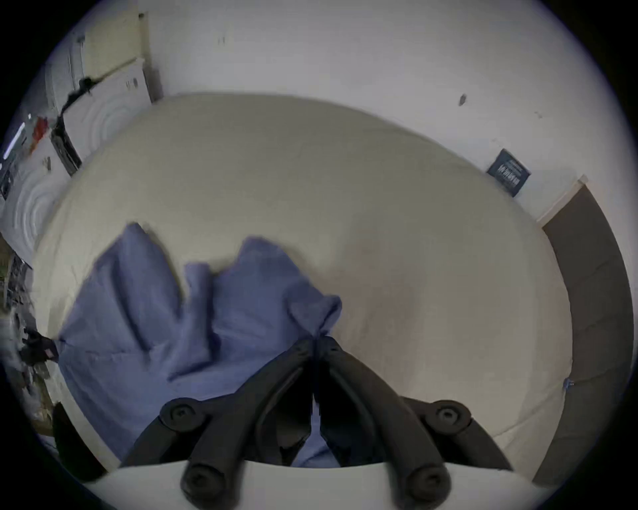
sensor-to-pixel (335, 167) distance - 12 inches.
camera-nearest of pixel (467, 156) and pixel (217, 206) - Pixel (217, 206).
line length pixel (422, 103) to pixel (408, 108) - 2 inches.
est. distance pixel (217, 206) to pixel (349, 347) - 10 inches.
